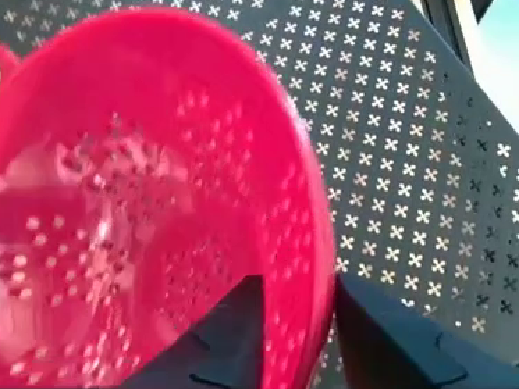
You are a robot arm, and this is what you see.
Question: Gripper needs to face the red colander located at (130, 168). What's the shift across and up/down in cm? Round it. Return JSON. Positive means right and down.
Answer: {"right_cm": -6, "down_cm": -1}

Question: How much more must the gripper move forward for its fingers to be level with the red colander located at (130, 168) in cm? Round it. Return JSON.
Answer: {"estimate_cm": 7}

